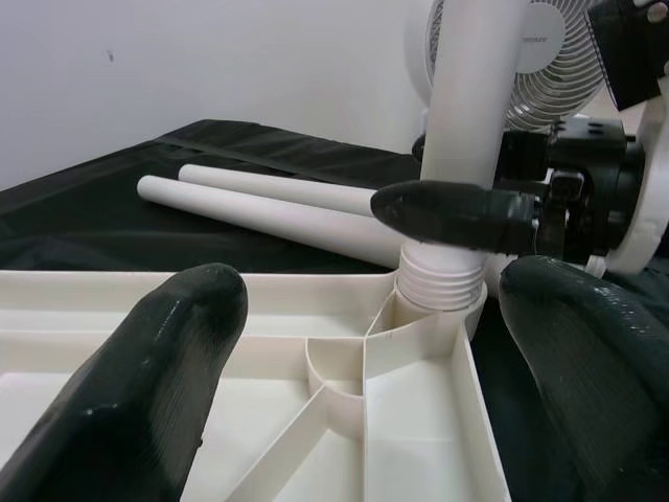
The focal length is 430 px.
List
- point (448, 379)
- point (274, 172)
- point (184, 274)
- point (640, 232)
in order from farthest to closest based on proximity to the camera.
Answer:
point (274, 172) > point (448, 379) > point (640, 232) > point (184, 274)

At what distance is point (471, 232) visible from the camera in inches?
6.51

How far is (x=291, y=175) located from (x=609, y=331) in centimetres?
44.7

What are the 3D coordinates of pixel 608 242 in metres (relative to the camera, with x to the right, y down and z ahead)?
(0.105, -0.002, 0.162)

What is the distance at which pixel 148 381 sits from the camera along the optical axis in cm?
5.9

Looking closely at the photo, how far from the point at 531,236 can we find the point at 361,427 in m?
0.107

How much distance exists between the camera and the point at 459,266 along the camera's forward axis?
0.642 ft

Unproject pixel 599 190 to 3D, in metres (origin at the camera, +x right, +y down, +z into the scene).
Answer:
(0.098, -0.021, 0.158)

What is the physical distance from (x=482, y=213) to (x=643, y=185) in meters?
0.056

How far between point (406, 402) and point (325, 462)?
4.6 cm

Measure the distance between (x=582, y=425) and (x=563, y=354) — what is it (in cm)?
1.2

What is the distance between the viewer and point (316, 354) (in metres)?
0.204

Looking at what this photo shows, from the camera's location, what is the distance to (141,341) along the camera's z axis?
0.205 feet

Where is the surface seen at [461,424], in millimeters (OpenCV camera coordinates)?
(54, 79, 187)

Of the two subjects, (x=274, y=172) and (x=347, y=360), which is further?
(x=274, y=172)

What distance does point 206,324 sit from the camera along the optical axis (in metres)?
0.076

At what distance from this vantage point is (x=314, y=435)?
18.3 centimetres

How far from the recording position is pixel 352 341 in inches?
7.90

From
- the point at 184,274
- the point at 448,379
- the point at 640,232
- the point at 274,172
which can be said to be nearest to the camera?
the point at 184,274

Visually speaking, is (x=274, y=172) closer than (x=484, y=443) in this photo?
No

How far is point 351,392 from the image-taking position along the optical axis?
0.201 meters

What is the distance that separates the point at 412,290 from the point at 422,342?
27mm
